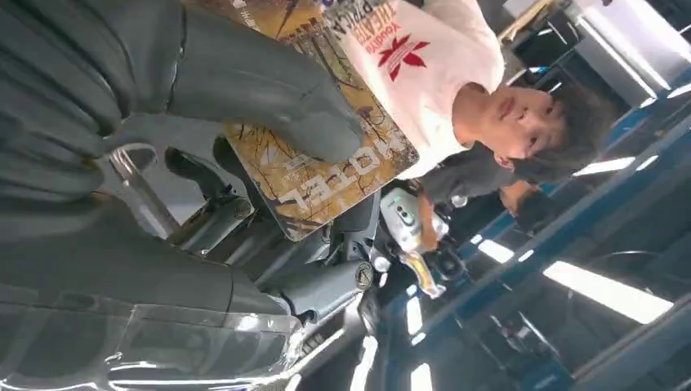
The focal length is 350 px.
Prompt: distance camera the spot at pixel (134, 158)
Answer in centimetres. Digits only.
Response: 197.6

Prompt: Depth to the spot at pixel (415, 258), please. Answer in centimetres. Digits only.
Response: 197.9

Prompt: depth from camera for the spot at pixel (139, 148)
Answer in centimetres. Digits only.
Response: 193.6

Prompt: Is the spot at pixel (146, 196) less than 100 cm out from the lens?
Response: no

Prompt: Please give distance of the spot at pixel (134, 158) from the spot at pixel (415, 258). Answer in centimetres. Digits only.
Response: 167.7

